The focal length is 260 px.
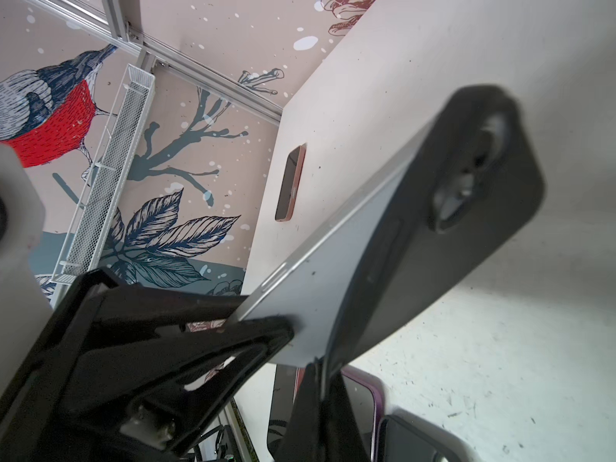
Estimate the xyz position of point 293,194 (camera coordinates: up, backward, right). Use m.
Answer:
(0.069, -0.520, -0.026)

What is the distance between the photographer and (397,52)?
0.330m

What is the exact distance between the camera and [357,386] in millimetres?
252

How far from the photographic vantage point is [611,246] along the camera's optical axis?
12.4 cm

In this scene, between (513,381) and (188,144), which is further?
(188,144)

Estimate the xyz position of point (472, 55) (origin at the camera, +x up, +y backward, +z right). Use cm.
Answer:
(15.0, -22.5, 15.0)

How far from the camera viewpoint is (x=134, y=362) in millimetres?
101

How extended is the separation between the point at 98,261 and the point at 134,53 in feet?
1.579

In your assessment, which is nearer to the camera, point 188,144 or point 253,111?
point 188,144

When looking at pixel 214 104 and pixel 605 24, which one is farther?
pixel 214 104

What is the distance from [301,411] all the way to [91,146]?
2.603 feet

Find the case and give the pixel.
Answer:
(453, 240)

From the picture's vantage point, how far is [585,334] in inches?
4.96

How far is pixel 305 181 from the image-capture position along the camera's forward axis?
1.640ft

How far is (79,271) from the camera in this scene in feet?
1.897

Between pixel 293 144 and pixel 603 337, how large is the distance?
1.890 ft

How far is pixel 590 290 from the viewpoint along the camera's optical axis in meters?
0.128

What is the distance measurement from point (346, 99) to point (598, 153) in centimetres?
34.7
